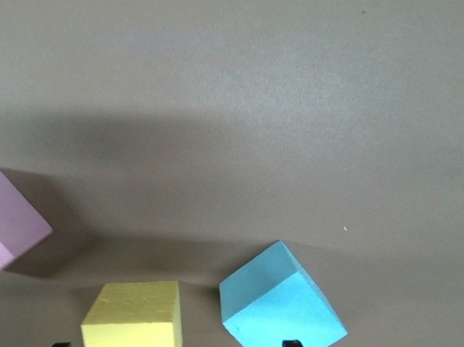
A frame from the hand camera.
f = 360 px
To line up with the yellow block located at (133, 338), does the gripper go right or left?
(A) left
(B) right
(A)
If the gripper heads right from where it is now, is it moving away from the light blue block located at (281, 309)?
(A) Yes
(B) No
(B)
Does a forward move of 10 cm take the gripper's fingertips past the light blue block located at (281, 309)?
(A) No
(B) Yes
(B)
